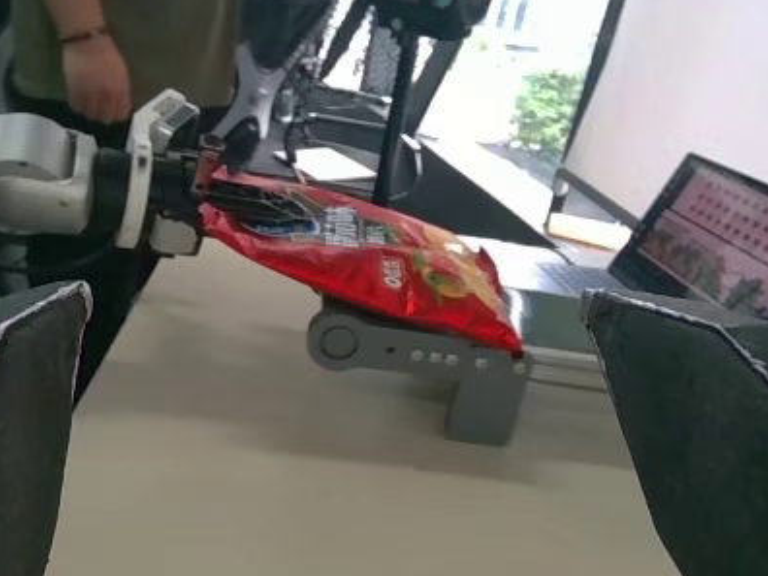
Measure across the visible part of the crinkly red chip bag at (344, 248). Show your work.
Real size ~ 18.3 cm
Edge pixels: (209, 203), (503, 301)
Size in pixels = sqrt((503 - 209)**2 + (301 - 203)**2) = 310 px
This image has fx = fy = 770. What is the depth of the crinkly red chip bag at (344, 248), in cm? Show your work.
Depth = focal length * real size / size in pixels = 770 * 18.3 / 310 = 45.5 cm
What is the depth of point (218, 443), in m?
0.41
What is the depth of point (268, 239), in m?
0.43
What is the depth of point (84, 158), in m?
0.44
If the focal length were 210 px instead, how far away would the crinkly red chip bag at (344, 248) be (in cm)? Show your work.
Depth = focal length * real size / size in pixels = 210 * 18.3 / 310 = 12.4 cm
